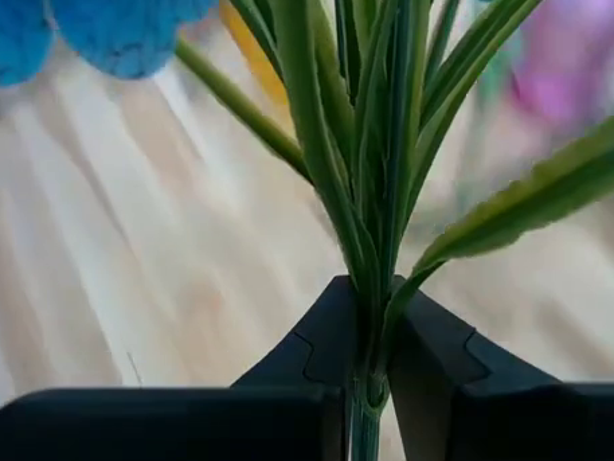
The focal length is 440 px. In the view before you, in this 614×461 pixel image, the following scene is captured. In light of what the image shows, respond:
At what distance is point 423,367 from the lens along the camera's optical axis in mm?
70

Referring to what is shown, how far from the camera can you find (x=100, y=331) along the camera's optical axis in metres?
0.339

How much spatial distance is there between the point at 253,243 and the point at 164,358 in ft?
0.334

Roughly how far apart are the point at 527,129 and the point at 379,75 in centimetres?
26.7

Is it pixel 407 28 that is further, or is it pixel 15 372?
pixel 15 372

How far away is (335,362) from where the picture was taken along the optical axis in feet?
0.212

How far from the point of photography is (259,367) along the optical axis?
65 mm

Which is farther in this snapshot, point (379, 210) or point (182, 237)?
point (182, 237)

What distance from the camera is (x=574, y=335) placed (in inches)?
9.87

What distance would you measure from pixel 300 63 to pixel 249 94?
32.8 cm

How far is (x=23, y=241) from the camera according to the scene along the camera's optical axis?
0.394 metres

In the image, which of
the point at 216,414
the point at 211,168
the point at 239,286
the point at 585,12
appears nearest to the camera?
the point at 216,414

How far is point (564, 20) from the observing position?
0.775 feet

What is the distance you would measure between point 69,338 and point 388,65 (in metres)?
0.343

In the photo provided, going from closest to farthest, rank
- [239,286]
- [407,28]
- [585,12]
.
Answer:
1. [407,28]
2. [585,12]
3. [239,286]

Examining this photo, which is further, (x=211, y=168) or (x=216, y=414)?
(x=211, y=168)

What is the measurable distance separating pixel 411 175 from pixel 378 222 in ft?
0.042

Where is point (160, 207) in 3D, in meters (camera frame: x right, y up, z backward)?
(-0.120, 0.019, -0.369)

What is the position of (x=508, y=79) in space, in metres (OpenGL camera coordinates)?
(0.152, 0.113, -0.316)

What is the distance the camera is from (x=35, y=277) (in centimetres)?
37.6

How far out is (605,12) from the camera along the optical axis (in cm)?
22.6

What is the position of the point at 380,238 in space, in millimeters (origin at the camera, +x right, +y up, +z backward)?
(17, -2, -99)

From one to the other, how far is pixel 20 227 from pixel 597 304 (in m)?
0.457
